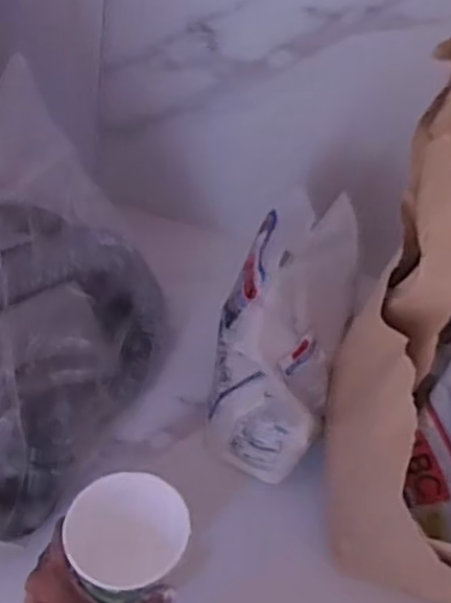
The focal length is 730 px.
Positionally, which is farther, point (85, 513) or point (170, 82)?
point (170, 82)

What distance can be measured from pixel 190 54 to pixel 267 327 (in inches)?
10.04

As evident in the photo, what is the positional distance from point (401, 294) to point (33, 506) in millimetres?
324

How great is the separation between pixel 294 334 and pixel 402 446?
5.05 inches

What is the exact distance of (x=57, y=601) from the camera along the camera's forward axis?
528mm

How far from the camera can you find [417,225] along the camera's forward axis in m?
0.490

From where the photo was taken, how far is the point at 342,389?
0.624 meters

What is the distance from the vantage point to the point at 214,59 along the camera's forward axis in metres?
0.664

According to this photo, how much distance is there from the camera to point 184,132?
73.9 cm

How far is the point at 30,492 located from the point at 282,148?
0.384 metres

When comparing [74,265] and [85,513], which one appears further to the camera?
[74,265]

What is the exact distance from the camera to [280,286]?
57.6 centimetres

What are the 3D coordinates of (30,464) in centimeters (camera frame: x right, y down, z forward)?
(-15.6, 13.2, 56.6)

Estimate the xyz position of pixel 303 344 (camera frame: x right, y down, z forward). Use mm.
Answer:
(58, 35, 590)

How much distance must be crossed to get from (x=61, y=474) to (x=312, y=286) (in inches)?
10.00

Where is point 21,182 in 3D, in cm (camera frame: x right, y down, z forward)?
(-16.0, -9.3, 56.9)

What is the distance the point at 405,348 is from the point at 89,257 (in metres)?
0.259

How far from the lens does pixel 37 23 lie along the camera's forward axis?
0.648 m

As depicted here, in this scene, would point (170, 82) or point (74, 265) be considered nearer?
point (74, 265)

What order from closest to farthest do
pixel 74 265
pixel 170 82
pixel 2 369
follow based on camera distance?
pixel 2 369 → pixel 74 265 → pixel 170 82

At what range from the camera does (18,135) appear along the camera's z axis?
57.0 cm

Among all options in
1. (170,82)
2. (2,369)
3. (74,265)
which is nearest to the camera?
(2,369)

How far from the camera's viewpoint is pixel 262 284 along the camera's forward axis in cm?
59.2
